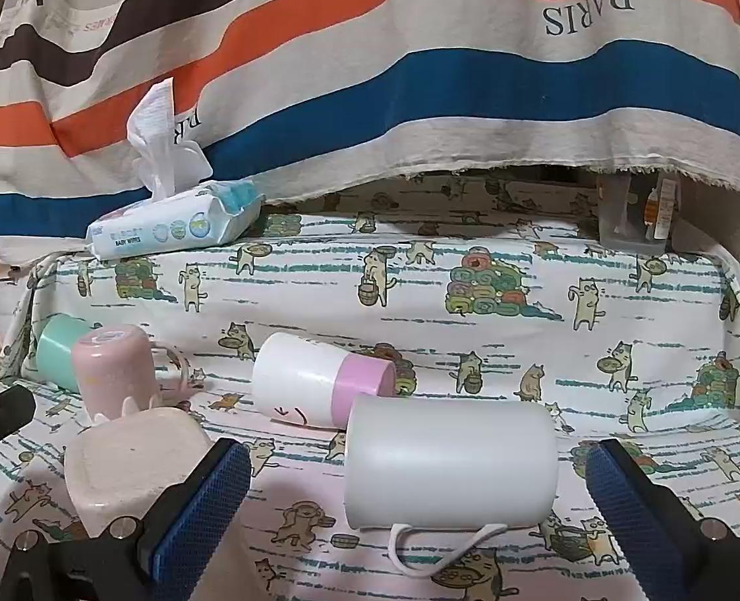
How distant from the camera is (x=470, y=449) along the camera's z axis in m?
0.19

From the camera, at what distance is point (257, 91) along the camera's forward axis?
414 millimetres

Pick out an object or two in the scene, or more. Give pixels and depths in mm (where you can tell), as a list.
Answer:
- beige square cup [155, 492]
- white mug [451, 460]: 192 mm
- green cup [56, 347]
- pink cup [112, 371]: 294 mm
- white-and-pink cup [321, 379]: 315 mm

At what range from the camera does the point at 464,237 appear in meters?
0.41

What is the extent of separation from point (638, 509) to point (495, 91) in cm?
34.6

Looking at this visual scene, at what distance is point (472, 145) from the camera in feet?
1.06

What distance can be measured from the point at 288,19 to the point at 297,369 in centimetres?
37.4

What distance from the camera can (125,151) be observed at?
1.499ft

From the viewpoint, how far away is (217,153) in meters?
0.47

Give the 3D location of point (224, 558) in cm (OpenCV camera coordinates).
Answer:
(-6.2, 10.2, 13.2)

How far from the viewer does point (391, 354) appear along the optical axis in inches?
15.28

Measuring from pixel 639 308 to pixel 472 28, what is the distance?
12.30 inches

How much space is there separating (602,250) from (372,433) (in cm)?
28.8

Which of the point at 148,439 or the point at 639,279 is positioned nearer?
the point at 148,439

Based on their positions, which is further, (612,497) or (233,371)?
(233,371)

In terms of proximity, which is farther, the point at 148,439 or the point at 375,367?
the point at 375,367

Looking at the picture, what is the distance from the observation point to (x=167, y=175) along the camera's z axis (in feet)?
1.39

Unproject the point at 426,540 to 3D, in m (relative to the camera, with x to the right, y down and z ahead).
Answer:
(0.031, 0.142, 0.209)
